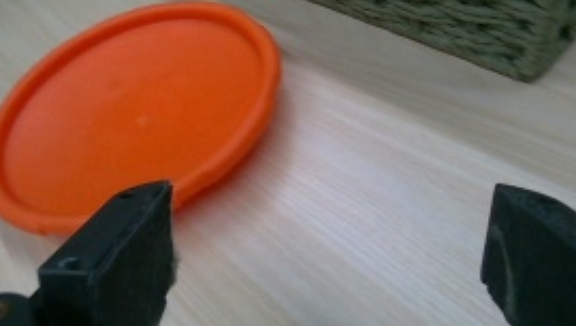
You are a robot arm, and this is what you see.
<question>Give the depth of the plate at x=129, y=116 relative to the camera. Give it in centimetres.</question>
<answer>Roughly 23.9 cm.</answer>
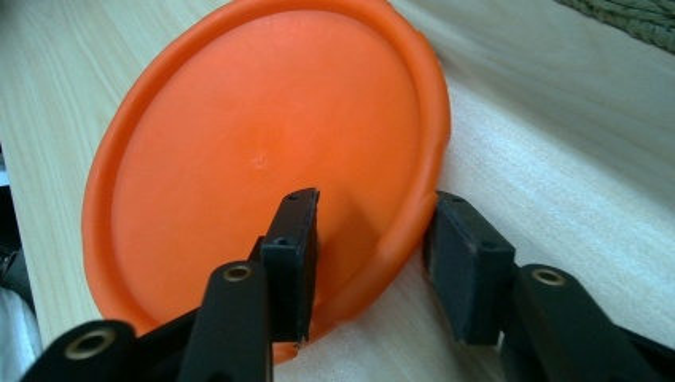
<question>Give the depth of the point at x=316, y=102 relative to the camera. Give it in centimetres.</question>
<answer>Roughly 12.7 cm.</answer>
